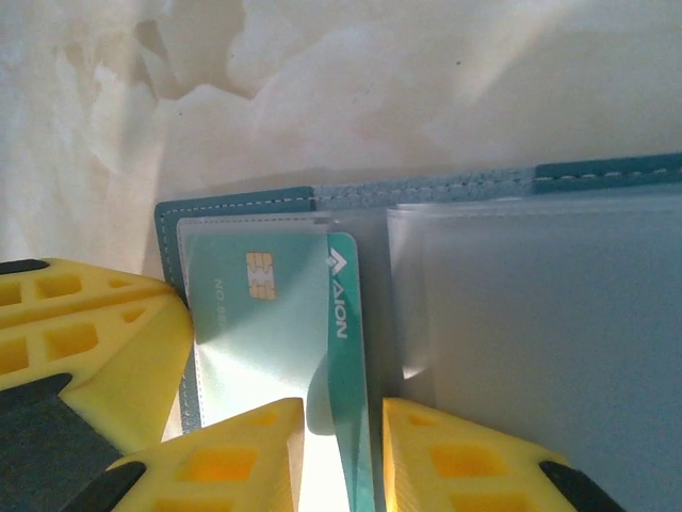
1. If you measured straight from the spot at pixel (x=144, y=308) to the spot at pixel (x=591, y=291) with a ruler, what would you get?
Around 10.0 cm, point to point.
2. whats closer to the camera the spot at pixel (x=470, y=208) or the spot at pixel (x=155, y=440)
the spot at pixel (x=470, y=208)
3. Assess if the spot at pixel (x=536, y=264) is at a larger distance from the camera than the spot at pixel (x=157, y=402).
no
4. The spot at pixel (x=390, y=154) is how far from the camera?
Somewhere near 8.4 cm.
